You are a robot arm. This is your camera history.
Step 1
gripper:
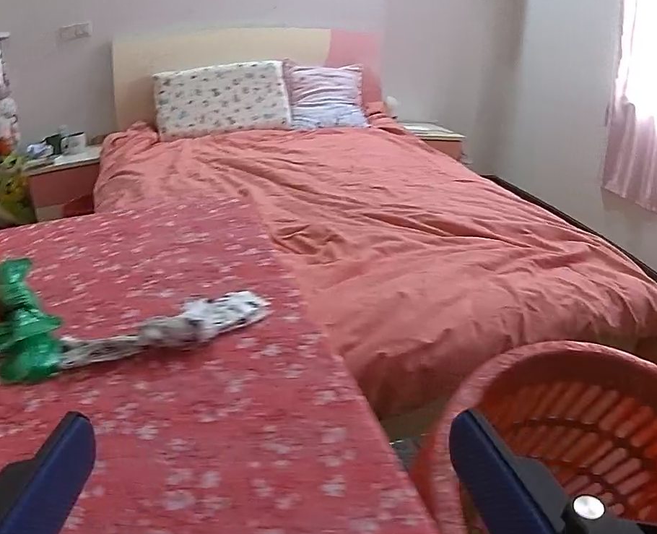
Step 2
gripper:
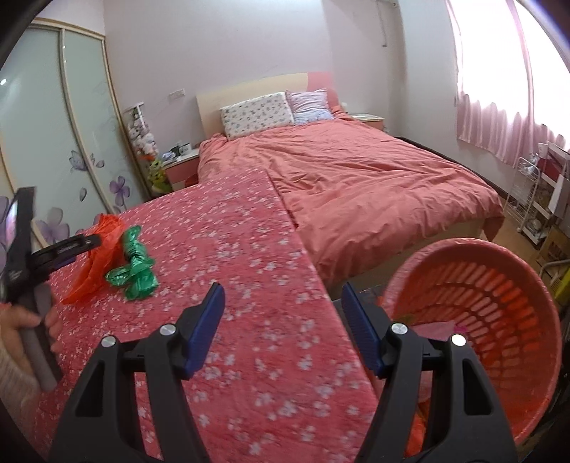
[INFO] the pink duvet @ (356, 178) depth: 91 cm
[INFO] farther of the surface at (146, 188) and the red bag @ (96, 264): the surface at (146, 188)
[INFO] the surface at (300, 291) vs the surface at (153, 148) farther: the surface at (153, 148)
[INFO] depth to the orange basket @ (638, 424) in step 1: 31 cm
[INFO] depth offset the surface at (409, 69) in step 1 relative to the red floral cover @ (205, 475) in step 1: 243 cm
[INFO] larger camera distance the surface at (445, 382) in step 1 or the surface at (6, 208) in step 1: the surface at (6, 208) in step 1
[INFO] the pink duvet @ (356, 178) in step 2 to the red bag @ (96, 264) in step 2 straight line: 94 cm
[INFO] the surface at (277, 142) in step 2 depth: 157 cm
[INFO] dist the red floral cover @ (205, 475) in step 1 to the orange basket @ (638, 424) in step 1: 36 cm
